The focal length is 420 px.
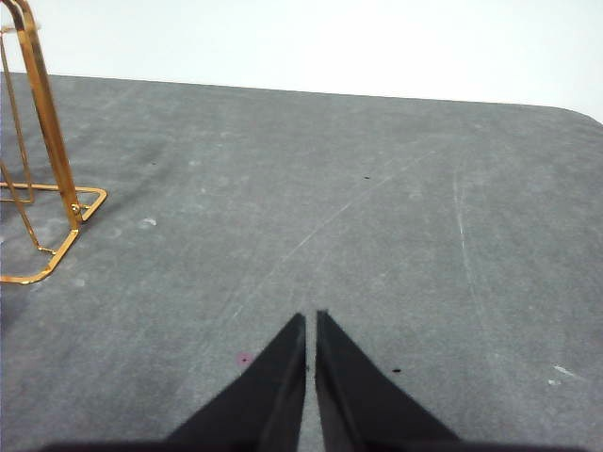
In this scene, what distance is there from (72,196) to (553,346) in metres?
0.358

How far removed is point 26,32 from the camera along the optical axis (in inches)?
10.43

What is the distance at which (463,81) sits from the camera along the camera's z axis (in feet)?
2.141

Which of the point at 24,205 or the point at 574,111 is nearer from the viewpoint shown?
the point at 24,205

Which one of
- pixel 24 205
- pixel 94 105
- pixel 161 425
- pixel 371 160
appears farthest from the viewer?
pixel 94 105

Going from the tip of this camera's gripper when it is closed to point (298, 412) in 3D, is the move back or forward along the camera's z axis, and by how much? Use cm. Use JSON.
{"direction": "back", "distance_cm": 1.9}

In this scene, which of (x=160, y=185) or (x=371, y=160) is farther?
(x=371, y=160)

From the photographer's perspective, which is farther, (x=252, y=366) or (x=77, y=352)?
(x=77, y=352)

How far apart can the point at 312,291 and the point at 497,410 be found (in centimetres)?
13.4

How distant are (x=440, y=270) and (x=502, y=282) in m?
0.046

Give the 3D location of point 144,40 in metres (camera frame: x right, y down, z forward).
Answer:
(-0.247, -0.277, 0.642)

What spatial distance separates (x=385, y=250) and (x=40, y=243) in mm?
269

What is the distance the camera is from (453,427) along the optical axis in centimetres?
22.4

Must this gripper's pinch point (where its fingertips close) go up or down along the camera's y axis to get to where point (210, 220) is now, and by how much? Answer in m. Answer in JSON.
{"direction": "up", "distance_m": 0.033}

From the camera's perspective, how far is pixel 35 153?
44.9 centimetres

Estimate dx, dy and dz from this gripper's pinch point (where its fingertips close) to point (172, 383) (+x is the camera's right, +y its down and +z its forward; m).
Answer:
(-0.076, 0.058, 0.112)

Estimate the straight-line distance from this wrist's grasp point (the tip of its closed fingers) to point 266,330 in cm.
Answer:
15.6

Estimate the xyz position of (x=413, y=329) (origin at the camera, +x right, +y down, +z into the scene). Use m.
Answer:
(0.068, 0.069, 0.279)

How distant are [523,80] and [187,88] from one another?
20.19 inches

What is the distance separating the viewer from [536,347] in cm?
27.2

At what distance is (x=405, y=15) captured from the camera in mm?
606

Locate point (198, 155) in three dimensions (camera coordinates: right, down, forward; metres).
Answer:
(-0.122, -0.076, 0.468)

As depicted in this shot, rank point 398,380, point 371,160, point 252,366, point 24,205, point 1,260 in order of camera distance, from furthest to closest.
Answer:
1. point 371,160
2. point 24,205
3. point 1,260
4. point 398,380
5. point 252,366

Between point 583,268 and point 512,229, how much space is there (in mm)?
64

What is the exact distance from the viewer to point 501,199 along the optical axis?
1.410ft

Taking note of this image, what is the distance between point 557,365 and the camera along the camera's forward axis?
26.2cm

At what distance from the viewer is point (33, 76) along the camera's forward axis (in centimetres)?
27.7
